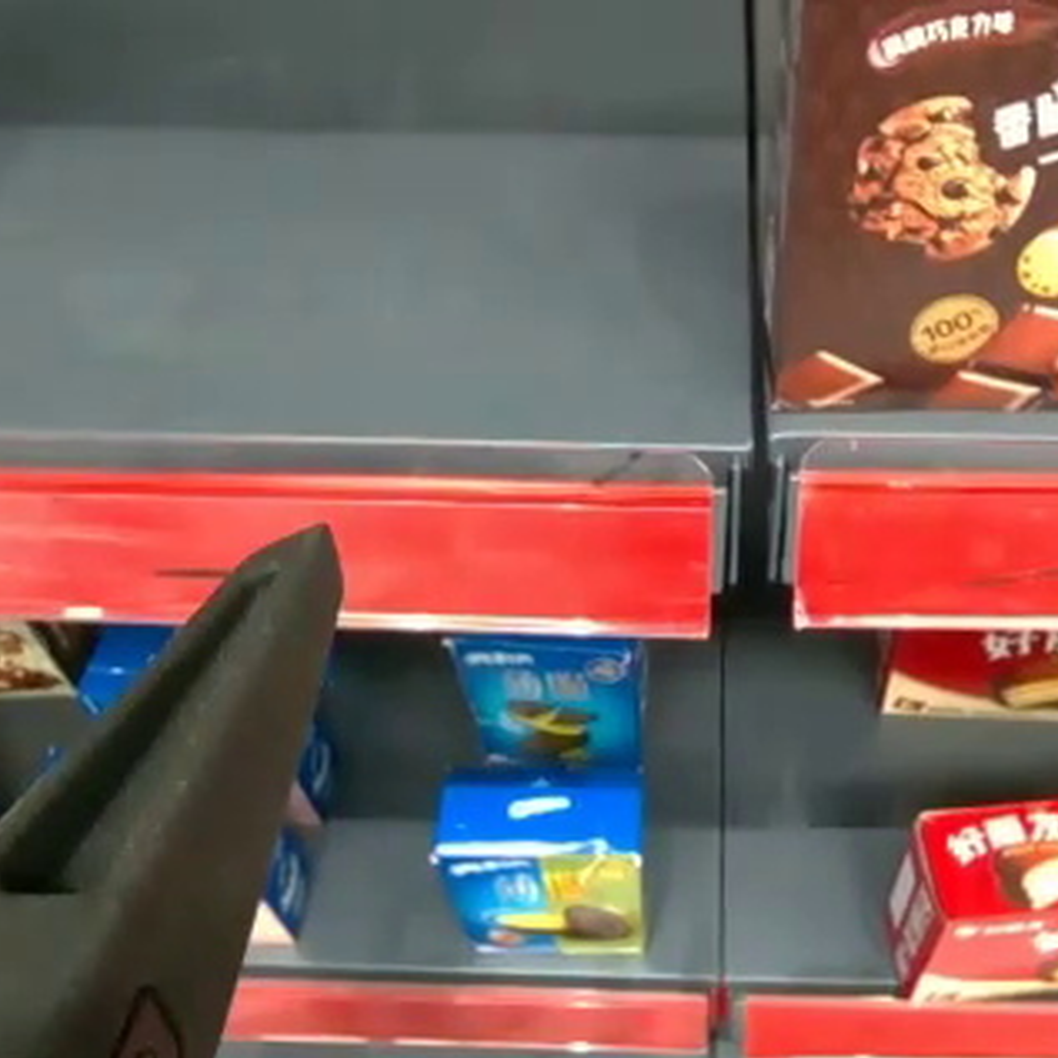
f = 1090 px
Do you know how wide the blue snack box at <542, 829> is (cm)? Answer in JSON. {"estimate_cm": 9.3}
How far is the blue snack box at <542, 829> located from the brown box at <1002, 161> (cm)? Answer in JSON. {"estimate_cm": 37.2}
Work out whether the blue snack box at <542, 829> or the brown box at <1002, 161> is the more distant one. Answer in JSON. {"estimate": "blue snack box"}
